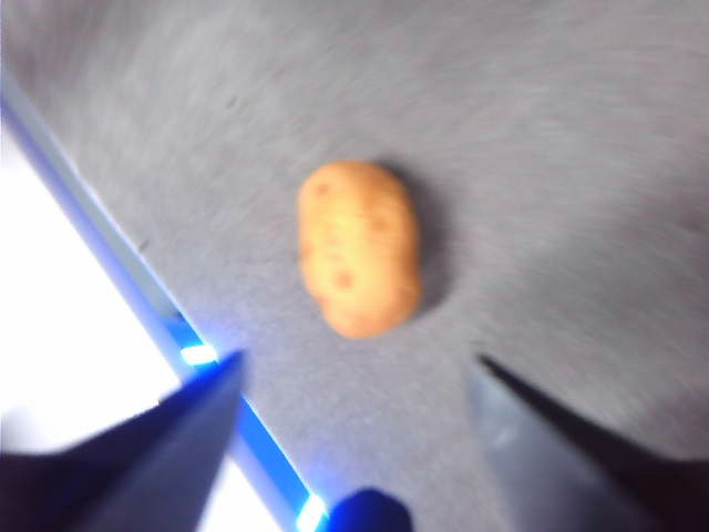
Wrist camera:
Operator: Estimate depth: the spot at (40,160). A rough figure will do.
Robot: 13 inches
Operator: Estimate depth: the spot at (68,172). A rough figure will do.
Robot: 13 inches
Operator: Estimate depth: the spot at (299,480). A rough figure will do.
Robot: 12 inches
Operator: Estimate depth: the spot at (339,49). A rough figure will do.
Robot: 12 inches
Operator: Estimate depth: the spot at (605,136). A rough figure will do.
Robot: 10 inches
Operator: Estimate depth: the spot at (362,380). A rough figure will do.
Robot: 11 inches
